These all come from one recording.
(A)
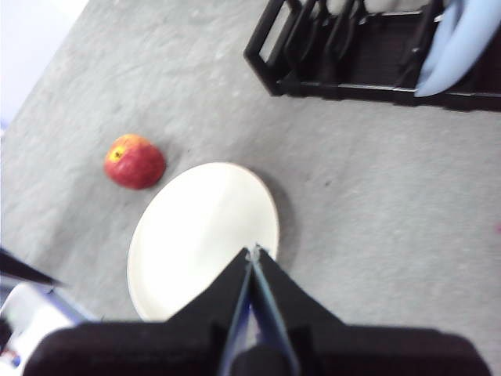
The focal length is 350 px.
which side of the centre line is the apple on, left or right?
left
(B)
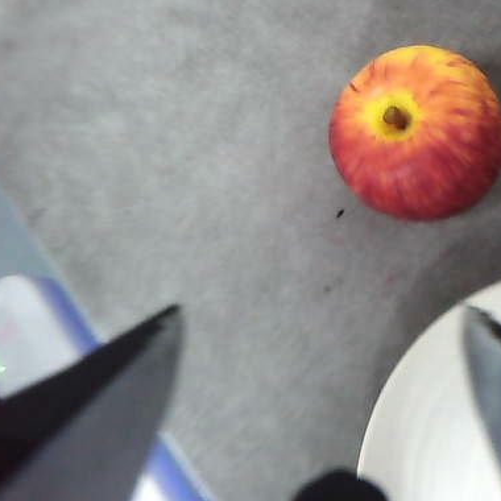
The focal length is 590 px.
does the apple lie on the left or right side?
right
